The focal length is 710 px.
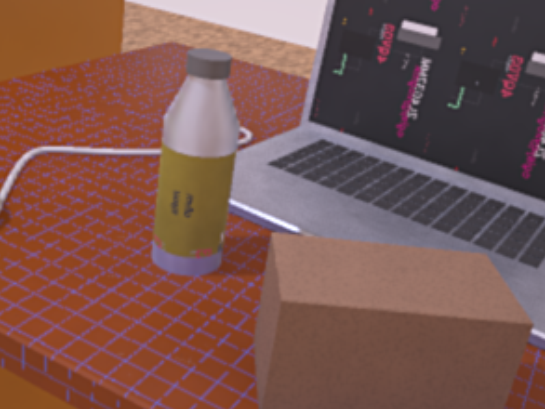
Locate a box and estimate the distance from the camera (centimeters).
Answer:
(385, 337), 37.4 centimeters

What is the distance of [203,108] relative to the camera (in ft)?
1.535

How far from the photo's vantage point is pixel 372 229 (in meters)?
0.603

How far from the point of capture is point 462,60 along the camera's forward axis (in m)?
0.707

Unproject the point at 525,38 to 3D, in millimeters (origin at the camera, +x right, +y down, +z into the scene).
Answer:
(237, -156, 673)

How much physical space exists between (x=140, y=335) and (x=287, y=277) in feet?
0.393

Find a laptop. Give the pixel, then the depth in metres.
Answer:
(475, 119), 0.713 metres

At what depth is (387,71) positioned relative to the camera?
0.749 meters

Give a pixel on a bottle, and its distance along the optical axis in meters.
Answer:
(196, 168), 0.479 meters

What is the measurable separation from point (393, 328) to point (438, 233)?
0.850ft

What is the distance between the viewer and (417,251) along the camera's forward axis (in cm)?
42.9

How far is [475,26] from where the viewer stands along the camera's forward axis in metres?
0.694

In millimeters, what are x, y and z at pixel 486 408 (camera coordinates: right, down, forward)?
(117, 112, 399)

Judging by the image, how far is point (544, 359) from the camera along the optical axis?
1.608 feet

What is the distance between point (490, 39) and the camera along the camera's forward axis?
689 mm
